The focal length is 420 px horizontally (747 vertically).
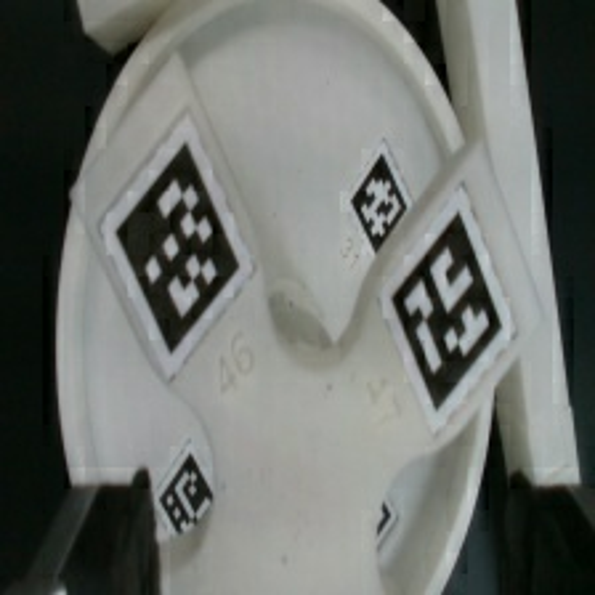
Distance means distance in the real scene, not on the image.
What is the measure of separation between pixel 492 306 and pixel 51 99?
193 millimetres

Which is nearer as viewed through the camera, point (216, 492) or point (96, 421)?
point (216, 492)

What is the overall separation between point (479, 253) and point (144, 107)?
0.08 metres

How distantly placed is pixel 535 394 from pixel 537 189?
0.05m

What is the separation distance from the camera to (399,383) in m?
0.10

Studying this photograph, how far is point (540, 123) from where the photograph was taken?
0.696 feet

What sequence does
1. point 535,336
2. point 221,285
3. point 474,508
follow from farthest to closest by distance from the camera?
point 474,508
point 535,336
point 221,285

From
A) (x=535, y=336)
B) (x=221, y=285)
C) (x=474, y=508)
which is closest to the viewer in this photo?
(x=221, y=285)

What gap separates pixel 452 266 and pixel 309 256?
0.11m

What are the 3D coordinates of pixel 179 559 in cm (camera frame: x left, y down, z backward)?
(2.9, 3.5, -9.8)

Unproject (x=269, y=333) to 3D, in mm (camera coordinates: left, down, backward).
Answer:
(7, 5, -96)

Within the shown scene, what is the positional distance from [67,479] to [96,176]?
0.492 ft

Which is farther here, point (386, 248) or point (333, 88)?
point (333, 88)

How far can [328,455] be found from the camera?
0.10 metres

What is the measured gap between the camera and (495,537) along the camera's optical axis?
22.7cm

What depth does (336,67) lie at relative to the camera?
0.20 meters

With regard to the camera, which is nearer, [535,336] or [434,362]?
[434,362]

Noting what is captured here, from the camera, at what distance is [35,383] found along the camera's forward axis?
0.663 feet

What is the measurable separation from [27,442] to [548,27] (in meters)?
0.28

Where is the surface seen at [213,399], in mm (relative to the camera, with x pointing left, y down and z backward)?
(20, 14, -96)

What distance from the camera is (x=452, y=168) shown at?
100 mm

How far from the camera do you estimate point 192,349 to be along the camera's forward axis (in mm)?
95

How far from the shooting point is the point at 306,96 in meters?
0.20
